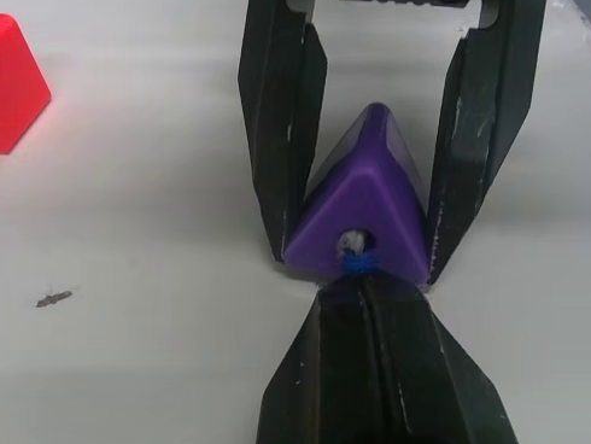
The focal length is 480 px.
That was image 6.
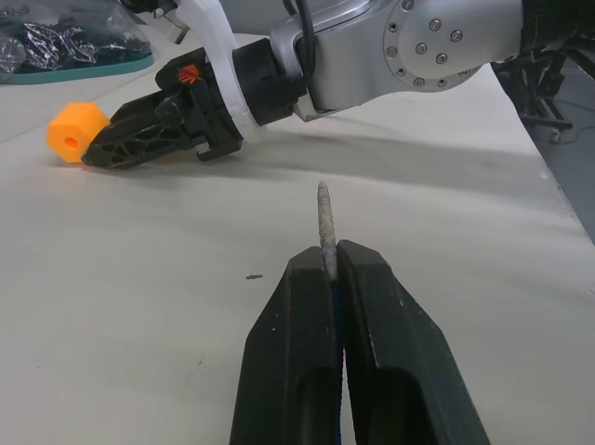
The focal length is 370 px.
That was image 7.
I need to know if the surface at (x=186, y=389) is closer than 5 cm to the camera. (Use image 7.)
no
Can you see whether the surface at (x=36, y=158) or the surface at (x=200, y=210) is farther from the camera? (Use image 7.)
the surface at (x=36, y=158)
